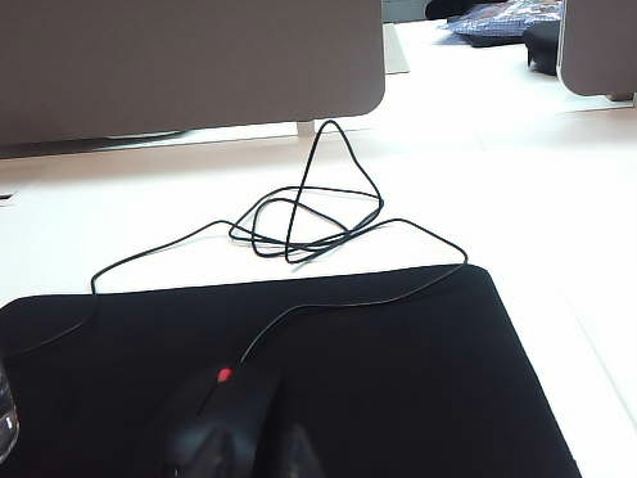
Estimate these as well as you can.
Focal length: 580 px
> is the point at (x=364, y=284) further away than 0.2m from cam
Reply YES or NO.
YES
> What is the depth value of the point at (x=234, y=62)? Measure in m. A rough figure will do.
0.69m
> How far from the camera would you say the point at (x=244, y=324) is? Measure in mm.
391mm
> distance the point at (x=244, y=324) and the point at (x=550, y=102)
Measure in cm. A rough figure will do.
55cm
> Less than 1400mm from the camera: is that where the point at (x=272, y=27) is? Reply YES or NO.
YES
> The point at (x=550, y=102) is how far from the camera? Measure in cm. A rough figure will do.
75cm
